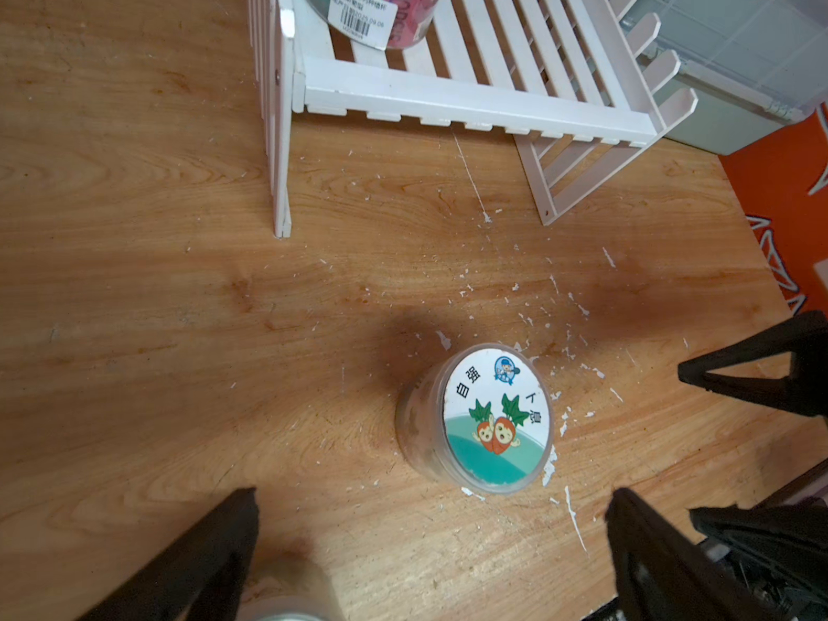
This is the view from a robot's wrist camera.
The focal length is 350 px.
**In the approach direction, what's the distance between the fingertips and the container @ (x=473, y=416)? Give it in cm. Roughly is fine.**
~10 centimetres.

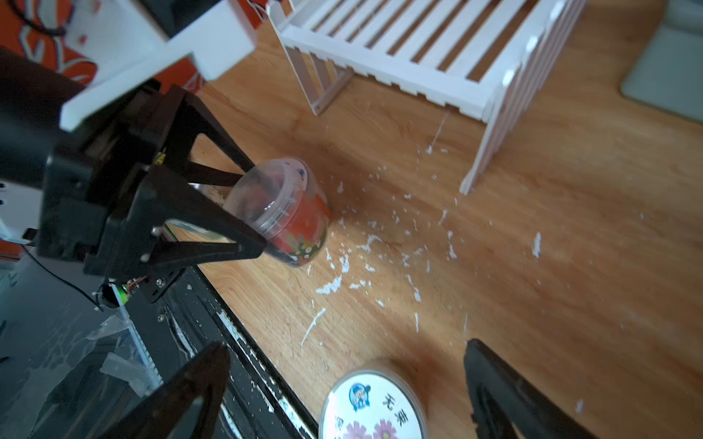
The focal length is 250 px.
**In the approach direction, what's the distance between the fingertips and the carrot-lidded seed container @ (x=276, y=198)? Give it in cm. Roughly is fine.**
~10 centimetres.

